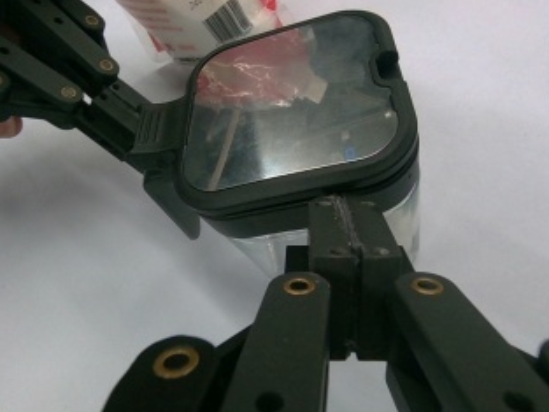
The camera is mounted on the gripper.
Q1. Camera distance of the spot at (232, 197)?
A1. It's roughly 10.8 cm from the lens.

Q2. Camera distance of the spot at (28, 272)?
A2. It's roughly 24.8 cm from the lens.

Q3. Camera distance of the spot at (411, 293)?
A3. It's roughly 6.7 cm from the lens.

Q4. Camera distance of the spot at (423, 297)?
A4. It's roughly 6.6 cm from the lens.

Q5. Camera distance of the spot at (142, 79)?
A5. It's roughly 30.8 cm from the lens.

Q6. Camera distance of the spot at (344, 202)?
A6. It's roughly 9.7 cm from the lens.

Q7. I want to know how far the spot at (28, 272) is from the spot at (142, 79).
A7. Estimated: 15.9 cm.

